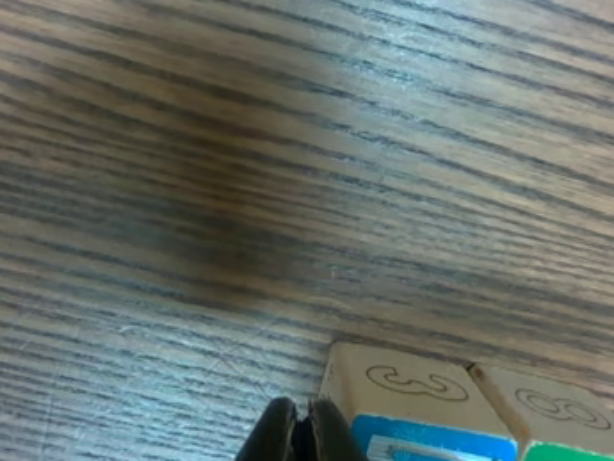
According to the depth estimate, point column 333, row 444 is 3.0in from the camera.
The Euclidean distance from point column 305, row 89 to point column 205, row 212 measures 1.2in.
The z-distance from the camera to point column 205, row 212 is 4.6in.
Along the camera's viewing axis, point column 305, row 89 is 4.4in out.
